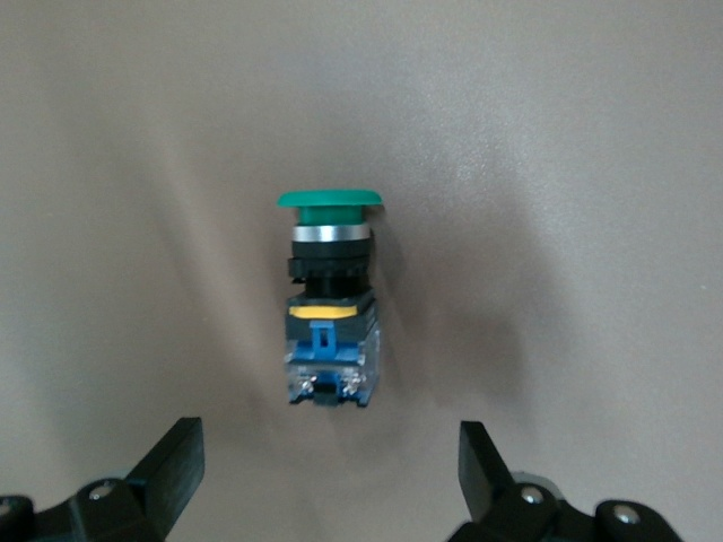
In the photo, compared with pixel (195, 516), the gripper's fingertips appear higher.
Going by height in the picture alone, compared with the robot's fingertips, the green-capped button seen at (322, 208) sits higher.
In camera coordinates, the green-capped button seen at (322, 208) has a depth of 151 millimetres.
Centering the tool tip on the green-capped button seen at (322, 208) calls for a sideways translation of 4 millimetres to the left.
